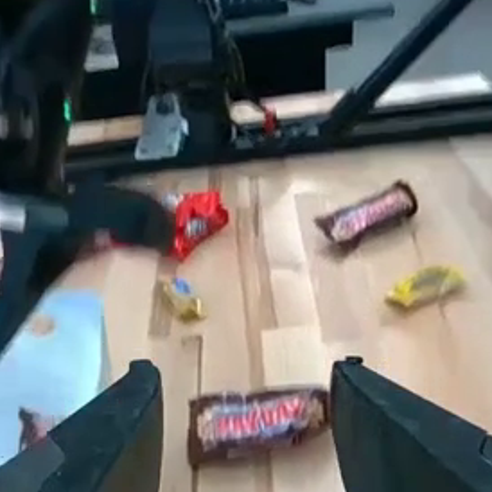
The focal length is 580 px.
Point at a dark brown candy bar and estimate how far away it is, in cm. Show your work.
Position in the image: (245, 422)
Opposite edges: (253, 394), (262, 451)
Size in pixels = sqrt((262 - 253)^2 + (451 - 394)^2) = 58 px
Physical size ≈ 3.3 cm
Distance from the camera = focal length * physical size / size in pixels = 580 * 3.3 / 58 = 33.0 cm
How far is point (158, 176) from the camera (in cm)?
65.8
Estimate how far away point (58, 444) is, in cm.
7.2
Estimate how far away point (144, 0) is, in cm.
86.0
